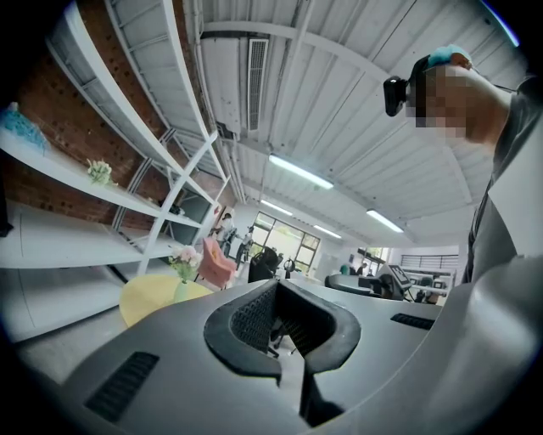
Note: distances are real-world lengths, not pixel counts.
the spot at (x=293, y=187) to the spot at (x=311, y=209) straight line: 1.2 m
distance from camera to the spot at (x=331, y=115): 1.3 m
distance from camera to the spot at (x=304, y=167): 1.9 m
3D distance between the spot at (x=224, y=112) and the spot at (x=304, y=167): 1.4 m
3D dist the spot at (x=331, y=115) to the spot at (x=221, y=151): 2.1 m
